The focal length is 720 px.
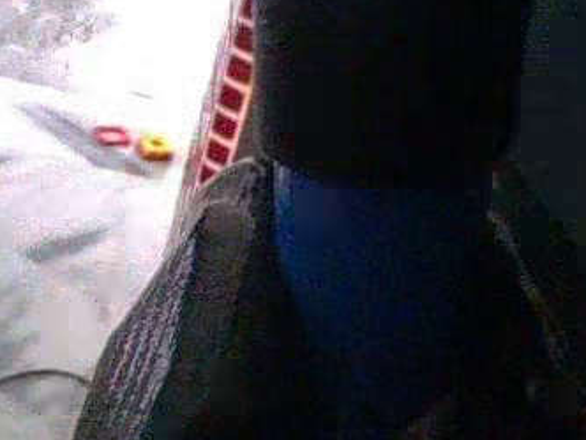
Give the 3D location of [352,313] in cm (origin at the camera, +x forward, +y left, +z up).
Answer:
(6.7, -0.5, -0.9)

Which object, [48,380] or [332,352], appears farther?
[48,380]

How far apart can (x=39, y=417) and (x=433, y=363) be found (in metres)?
0.92

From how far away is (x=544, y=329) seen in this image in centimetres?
6.2

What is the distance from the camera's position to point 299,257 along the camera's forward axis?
0.216 ft

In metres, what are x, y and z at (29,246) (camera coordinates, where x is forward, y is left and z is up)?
(1.125, 0.412, -0.040)

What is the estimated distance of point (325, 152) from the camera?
0.197 feet

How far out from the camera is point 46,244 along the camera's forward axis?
3.732 ft

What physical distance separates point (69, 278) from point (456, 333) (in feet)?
3.56

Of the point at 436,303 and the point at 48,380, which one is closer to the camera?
the point at 436,303

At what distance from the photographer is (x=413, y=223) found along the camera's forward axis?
2.44 inches

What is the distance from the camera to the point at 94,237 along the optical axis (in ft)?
3.86

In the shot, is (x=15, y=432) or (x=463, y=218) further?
(x=15, y=432)

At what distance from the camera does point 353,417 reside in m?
0.07

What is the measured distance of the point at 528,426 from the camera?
0.209ft

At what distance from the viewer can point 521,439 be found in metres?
0.07

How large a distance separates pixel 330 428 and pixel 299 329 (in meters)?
0.01

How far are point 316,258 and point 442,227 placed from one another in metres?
0.01

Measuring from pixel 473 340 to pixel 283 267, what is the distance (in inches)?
0.81

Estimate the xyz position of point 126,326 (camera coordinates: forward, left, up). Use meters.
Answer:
(0.068, 0.016, -0.010)
